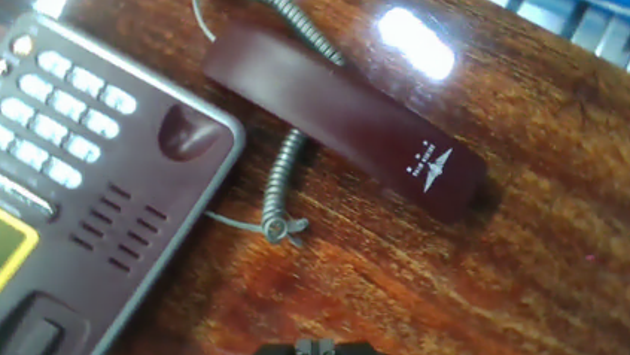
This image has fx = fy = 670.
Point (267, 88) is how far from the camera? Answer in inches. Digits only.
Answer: 16.2
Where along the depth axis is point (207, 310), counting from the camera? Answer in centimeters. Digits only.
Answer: 42.5
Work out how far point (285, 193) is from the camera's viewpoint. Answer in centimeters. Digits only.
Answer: 42.0
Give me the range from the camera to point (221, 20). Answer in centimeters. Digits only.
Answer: 44.8
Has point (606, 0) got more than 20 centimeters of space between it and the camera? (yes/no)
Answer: yes
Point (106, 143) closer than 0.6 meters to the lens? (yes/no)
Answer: yes
